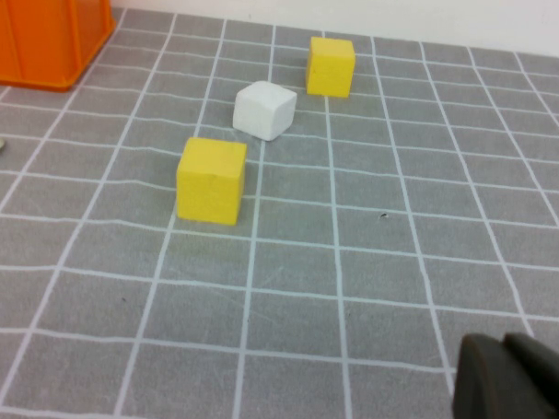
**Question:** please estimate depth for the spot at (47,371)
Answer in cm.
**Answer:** approx. 24.4 cm

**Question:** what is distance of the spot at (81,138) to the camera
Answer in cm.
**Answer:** approx. 38.5 cm

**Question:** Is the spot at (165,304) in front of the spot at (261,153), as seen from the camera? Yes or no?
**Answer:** yes

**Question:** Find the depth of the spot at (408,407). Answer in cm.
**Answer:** approx. 25.2 cm

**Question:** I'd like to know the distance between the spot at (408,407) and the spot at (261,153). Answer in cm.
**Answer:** approx. 20.8 cm

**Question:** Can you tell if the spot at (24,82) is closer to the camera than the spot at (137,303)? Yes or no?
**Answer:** no

